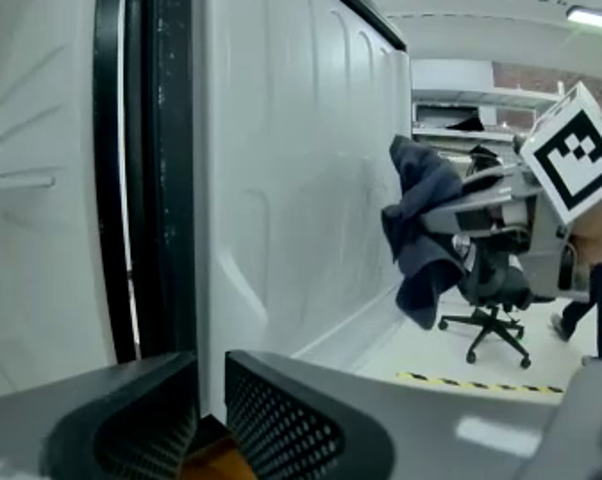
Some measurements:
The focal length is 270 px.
measured depth of the surface at (x=16, y=2) (centimetres)	9.3
est. distance the surface at (x=372, y=277) to the surface at (x=263, y=411) (centimetres)	33.5
further back: the surface at (x=393, y=200) or the surface at (x=43, y=325)	surface at (x=393, y=200)
depth to the surface at (x=263, y=411) (centimetres)	8.9
far object the surface at (x=200, y=38) vs the surface at (x=372, y=277)	surface at (x=372, y=277)
